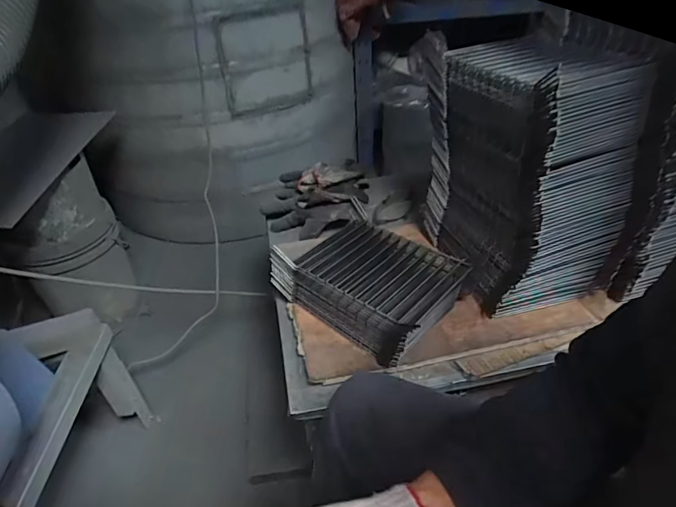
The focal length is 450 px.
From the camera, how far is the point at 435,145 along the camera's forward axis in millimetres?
843

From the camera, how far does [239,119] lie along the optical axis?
61.24 inches

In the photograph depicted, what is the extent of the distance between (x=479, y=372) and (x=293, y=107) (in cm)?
123.0

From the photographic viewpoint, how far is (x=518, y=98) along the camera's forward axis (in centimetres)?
64.6

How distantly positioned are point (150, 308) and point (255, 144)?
698 mm

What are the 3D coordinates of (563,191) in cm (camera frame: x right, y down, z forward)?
(33.8, -9.3, 67.2)

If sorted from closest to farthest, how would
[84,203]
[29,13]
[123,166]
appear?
[29,13] → [84,203] → [123,166]

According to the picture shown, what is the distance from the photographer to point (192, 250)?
6.172ft

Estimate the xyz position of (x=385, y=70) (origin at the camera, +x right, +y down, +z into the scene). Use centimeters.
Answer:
(26.6, -102.1, 249.3)

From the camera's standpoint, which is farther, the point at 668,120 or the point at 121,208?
the point at 121,208

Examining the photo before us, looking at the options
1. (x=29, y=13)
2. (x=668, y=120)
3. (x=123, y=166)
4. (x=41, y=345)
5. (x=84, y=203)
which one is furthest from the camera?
(x=123, y=166)

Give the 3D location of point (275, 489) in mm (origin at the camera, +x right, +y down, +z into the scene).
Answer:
(-165, 627, 1187)

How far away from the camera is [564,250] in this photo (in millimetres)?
727

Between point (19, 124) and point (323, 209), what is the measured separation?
1.02m

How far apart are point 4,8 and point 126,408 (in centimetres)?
88.1

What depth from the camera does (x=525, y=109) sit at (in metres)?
0.64

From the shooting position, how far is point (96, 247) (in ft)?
4.32

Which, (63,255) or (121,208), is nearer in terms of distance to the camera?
(63,255)

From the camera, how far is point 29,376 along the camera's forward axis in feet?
2.67

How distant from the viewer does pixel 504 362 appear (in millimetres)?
723

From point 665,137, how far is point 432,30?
187.9cm

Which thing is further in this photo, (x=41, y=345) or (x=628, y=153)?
(x=41, y=345)

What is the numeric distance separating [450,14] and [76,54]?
1.77m
